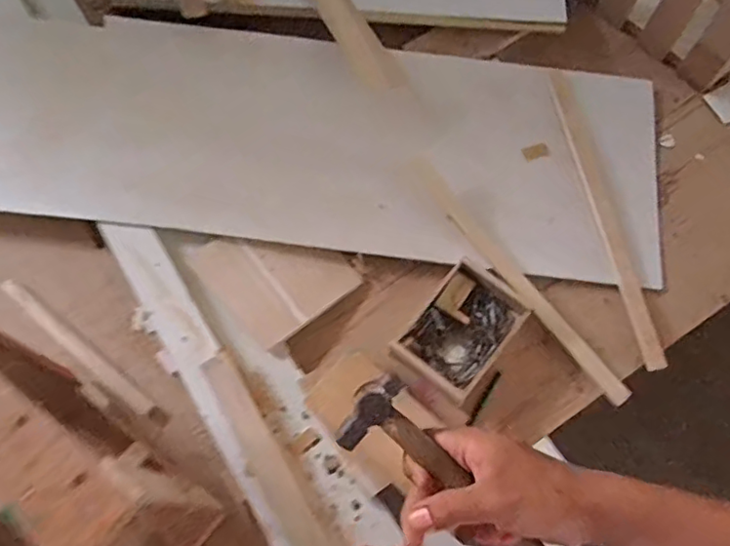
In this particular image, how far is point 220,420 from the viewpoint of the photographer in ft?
2.119

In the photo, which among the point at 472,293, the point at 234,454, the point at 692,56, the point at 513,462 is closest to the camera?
the point at 513,462

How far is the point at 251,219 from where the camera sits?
29.78 inches

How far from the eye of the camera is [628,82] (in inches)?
32.11

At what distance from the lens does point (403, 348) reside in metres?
0.661

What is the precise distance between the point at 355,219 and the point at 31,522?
489mm

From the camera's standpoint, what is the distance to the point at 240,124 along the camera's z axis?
0.763 m

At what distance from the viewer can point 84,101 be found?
2.629ft

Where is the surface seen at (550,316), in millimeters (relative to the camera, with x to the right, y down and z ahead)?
(222, 52, 692)

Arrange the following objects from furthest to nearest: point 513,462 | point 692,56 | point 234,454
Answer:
point 692,56
point 234,454
point 513,462

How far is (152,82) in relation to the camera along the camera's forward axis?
0.792m

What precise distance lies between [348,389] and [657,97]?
59.5 cm

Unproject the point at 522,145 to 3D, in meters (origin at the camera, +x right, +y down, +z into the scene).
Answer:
(0.213, -0.172, 0.786)

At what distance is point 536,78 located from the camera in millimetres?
795

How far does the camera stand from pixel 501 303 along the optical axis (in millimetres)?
691

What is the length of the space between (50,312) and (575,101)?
72.9cm

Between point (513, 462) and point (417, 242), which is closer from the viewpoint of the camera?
point (513, 462)

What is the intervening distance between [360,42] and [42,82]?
17.16 inches

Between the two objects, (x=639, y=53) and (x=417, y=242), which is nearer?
(x=417, y=242)

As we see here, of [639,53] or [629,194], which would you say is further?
[639,53]

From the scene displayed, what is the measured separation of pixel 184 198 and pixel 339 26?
1.019 feet

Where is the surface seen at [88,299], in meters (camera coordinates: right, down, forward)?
(-0.343, 0.034, 0.739)

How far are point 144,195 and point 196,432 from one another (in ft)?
1.018
